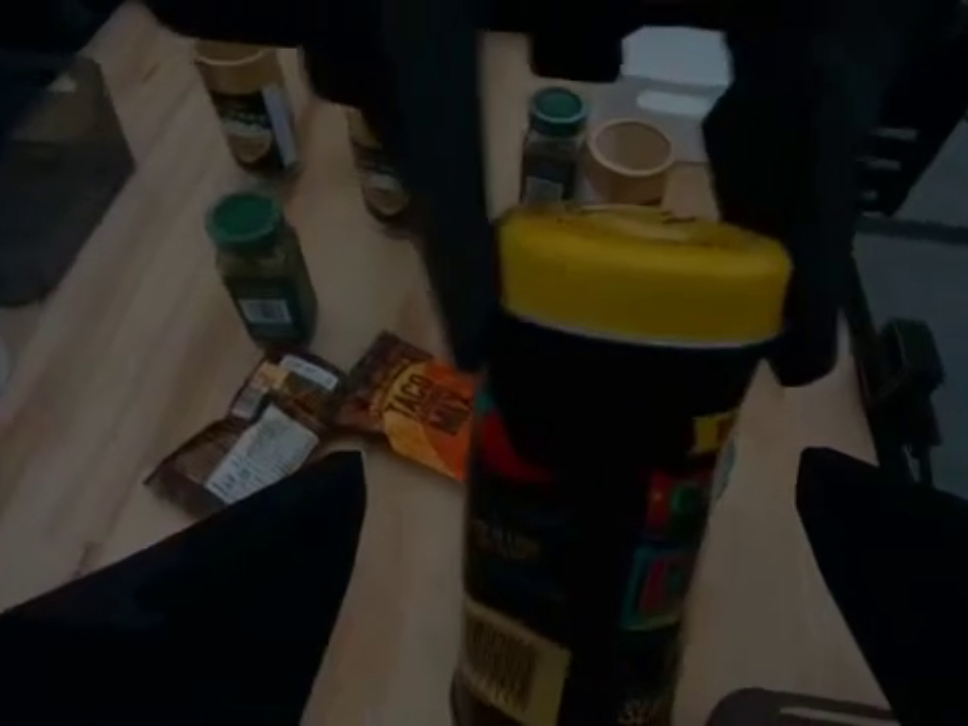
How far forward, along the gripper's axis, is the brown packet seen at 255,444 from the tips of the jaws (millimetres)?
265
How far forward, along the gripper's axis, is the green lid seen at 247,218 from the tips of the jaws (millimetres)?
293
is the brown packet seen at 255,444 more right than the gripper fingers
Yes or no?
No
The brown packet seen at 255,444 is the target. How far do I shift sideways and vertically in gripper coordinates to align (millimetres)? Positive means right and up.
(-179, -125)
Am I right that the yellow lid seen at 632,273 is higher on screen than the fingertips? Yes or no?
Yes
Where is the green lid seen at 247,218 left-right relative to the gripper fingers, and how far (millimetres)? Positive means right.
-176
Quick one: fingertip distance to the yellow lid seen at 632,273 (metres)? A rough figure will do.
0.04
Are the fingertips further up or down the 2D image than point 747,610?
Up
